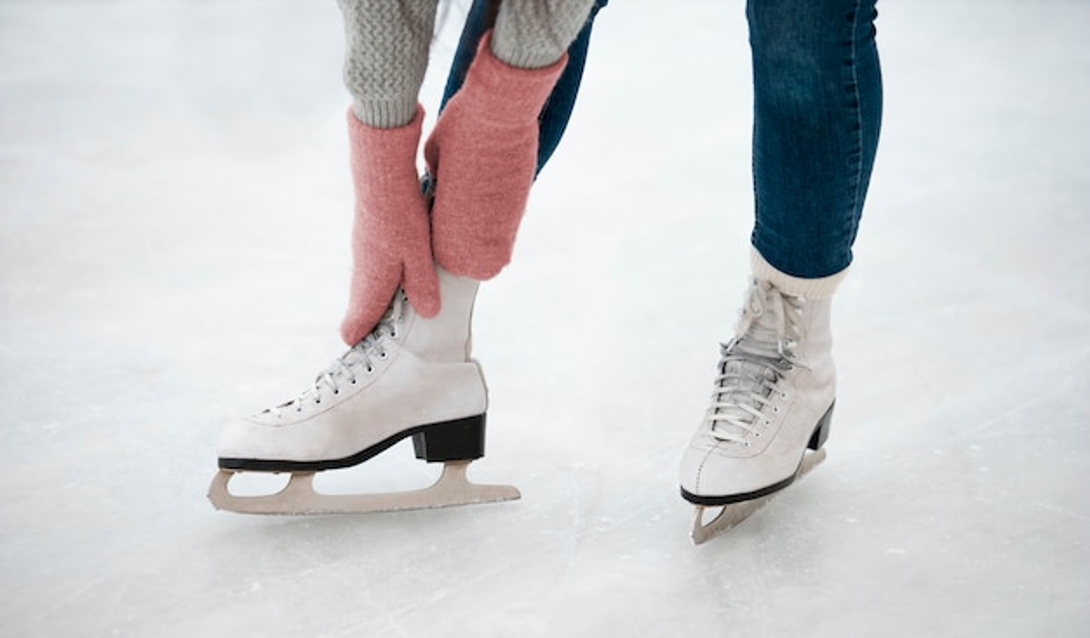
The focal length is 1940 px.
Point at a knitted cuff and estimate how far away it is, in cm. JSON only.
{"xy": [794, 283], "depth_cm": 161.8}
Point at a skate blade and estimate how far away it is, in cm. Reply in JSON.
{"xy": [359, 504], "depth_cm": 165.9}
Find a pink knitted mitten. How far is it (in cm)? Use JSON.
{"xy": [486, 162], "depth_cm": 153.6}
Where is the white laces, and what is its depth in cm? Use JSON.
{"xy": [754, 365], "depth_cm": 165.8}
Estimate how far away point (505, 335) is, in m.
2.019
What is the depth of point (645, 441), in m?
1.796
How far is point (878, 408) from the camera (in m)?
1.855
